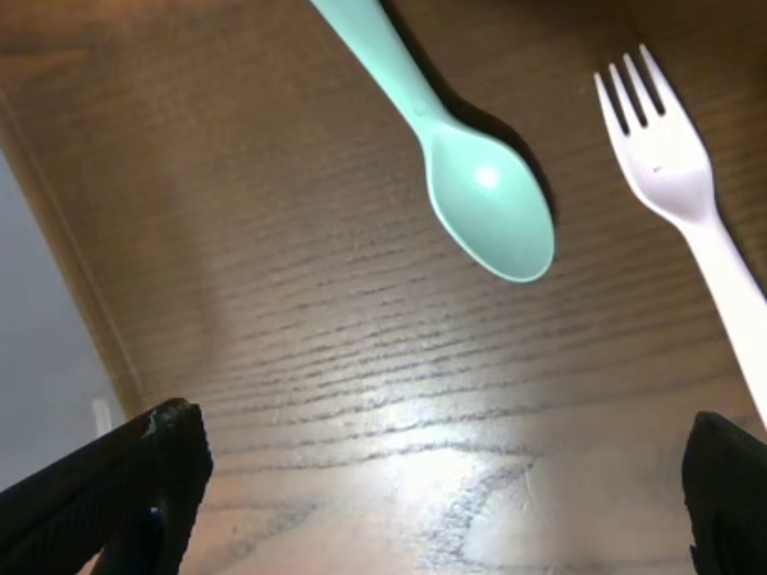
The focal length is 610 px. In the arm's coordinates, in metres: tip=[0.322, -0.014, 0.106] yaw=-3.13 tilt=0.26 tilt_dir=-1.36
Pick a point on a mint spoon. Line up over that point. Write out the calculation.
Mint spoon: pixel (487, 195)
Spot straight below the gripper: (457, 274)
Offset right in the picture ≈ 0.010 m
Offset up in the picture ≈ 0.029 m
Picture right, in the arm's axes = (cos(yaw), sin(yaw)) = (cos(-3.13), sin(-3.13)) = (-1.000, -0.012)
Picture up, in the arm's axes = (-sin(yaw), cos(yaw)) = (0.012, -1.000)
Move = offset right × picture right + offset up × picture up = 0.010 × (-1.000, -0.012) + 0.029 × (0.012, -1.000) = (-0.010, -0.029) m
New position = tip + move = (0.322, -0.014) + (-0.010, -0.029) = (0.312, -0.043) m
Length of the move = √((-0.010)² + (-0.029)²) = 0.031 m
Lined up to begin with (within 0.02 m)? 0.031 ≥ 0.02, so no
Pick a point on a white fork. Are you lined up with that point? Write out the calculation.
White fork: pixel (658, 144)
Spot straight below the gripper: (457, 274)
Offset right in the picture ≈ 0.064 m
Offset up in the picture ≈ 0.045 m
Picture right, in the arm's axes = (cos(yaw), sin(yaw)) = (cos(-3.13), sin(-3.13)) = (-1.000, -0.012)
Picture up, in the arm's axes = (-sin(yaw), cos(yaw)) = (0.012, -1.000)
Move = offset right × picture right + offset up × picture up = 0.064 × (-1.000, -0.012) + 0.045 × (0.012, -1.000) = (-0.063, -0.046) m
New position = tip + move = (0.322, -0.014) + (-0.063, -0.046) = (0.259, -0.060) m
Length of the move = √((-0.063)² + (-0.046)²) = 0.078 m
Lined up (within 0.02 m)? 0.078 ≥ 0.02, so no
